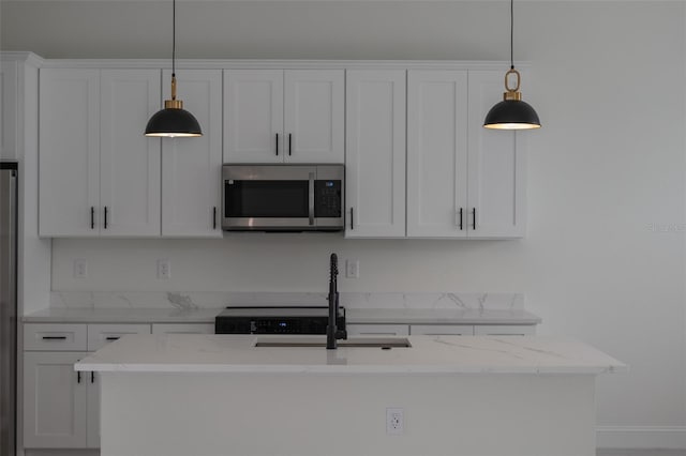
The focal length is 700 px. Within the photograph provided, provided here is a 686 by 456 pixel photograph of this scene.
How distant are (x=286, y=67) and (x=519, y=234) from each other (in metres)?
1.73

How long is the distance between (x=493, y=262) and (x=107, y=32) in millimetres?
2938

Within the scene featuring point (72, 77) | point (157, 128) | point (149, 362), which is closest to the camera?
point (149, 362)

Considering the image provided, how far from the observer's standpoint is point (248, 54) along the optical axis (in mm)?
4559

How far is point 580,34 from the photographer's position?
454 centimetres

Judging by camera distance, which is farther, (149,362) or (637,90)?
(637,90)

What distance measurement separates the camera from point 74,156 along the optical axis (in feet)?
13.9

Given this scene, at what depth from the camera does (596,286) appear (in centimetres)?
455

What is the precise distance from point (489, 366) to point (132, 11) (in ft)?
11.1

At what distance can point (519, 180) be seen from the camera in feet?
13.8

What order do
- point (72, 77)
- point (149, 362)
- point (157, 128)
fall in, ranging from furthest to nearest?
point (72, 77) → point (157, 128) → point (149, 362)

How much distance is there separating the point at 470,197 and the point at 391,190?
0.48m

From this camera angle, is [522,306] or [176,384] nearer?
[176,384]

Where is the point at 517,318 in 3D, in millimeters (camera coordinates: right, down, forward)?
(1029, 535, 4129)

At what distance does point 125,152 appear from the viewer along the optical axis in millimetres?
4230

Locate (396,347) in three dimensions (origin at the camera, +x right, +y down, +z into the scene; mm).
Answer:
(230, 517, 3023)

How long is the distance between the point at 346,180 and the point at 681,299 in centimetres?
232

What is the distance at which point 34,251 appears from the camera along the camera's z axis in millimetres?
4258

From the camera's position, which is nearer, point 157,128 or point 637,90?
point 157,128

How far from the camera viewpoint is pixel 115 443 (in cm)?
274

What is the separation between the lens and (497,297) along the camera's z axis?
4555 mm

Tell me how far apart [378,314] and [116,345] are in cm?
179

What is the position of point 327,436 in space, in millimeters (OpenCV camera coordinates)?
(-61, 818, 2740)
